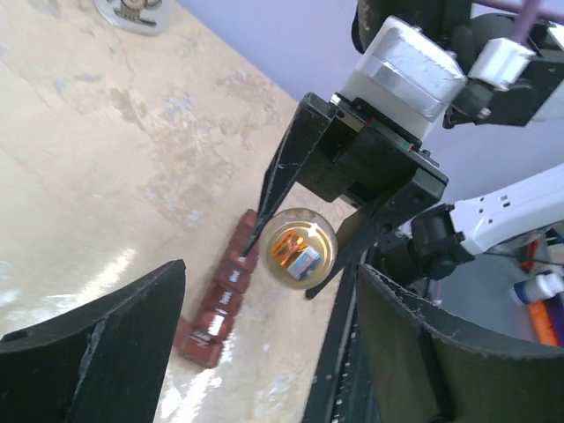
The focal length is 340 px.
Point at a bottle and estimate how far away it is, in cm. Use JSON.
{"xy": [298, 240], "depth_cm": 18.8}
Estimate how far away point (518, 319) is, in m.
0.73
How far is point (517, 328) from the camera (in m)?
0.71
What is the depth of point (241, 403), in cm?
35.1
